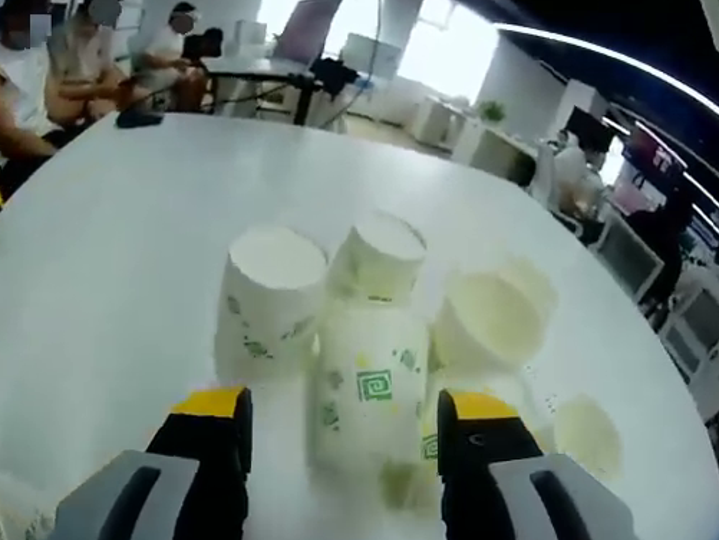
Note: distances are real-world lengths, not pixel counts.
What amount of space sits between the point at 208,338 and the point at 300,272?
9.6cm

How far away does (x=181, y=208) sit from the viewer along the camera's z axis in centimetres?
28.2

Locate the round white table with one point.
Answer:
(79,280)

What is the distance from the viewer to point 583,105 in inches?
165.29

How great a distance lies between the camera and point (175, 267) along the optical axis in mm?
224

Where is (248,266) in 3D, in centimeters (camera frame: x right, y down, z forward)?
(-5.3, -0.1, 14.1)

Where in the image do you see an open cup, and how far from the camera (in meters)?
(490,318), 0.180 meters

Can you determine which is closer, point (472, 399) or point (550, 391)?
point (472, 399)

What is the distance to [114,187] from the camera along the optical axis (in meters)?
0.268

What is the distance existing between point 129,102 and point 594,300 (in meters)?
1.773

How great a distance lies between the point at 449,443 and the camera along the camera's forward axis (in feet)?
0.276

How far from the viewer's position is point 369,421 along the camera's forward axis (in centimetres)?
13.4

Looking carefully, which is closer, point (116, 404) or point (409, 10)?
point (116, 404)

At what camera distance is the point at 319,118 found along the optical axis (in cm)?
199.5

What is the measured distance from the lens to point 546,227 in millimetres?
673

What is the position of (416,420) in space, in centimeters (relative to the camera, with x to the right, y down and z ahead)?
(3.0, 7.8, 14.2)

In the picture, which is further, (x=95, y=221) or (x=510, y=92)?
(x=510, y=92)

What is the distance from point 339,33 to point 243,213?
14.982 feet

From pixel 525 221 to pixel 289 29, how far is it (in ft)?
2.924

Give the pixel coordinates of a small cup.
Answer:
(586,435)
